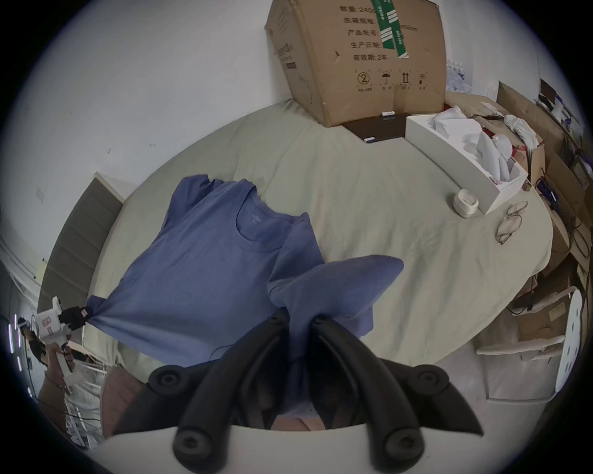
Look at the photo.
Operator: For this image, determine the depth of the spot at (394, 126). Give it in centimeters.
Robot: About 39.3cm from the camera.
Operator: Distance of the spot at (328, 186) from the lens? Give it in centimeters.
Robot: That's 31.9cm.
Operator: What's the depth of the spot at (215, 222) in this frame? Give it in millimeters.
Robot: About 307mm.
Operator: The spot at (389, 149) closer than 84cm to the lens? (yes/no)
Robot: yes
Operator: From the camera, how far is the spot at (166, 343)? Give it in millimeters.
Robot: About 191mm.
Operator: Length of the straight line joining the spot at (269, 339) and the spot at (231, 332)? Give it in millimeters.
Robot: Somewhere around 160mm.
